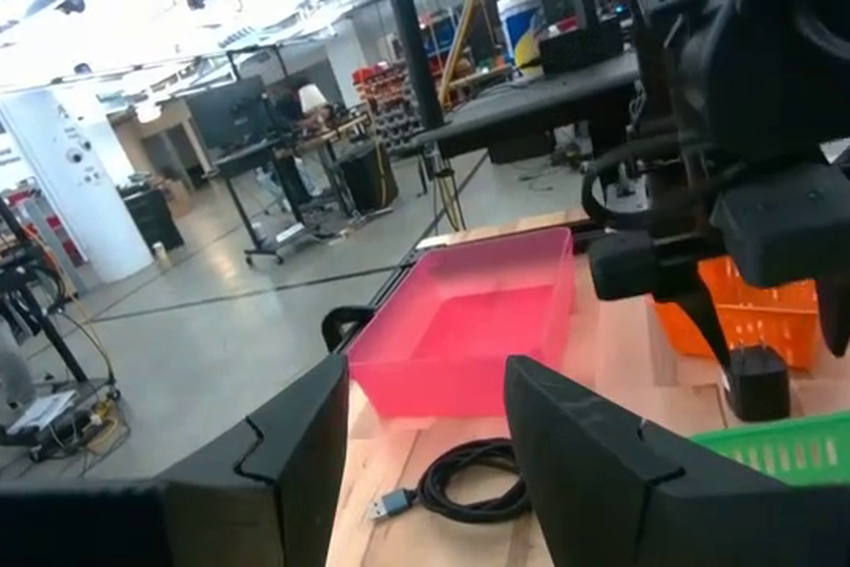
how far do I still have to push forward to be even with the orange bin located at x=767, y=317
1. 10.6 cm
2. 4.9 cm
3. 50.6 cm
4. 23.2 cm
4. 23.2 cm
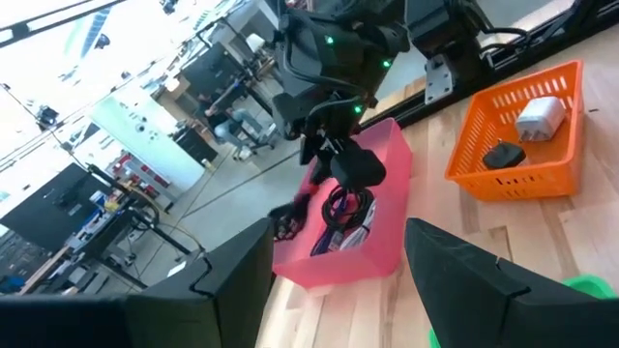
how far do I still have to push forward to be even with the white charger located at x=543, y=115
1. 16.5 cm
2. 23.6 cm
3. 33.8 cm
2. 23.6 cm
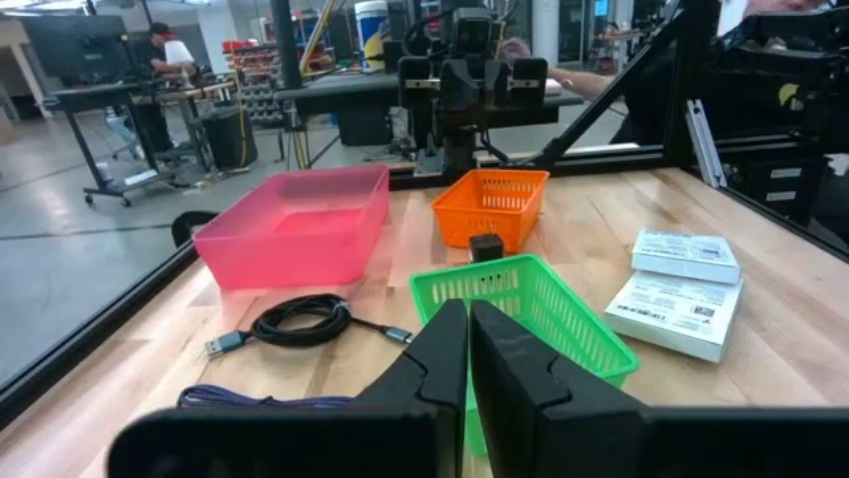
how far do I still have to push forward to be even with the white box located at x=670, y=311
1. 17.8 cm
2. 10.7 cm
1. 17.8 cm
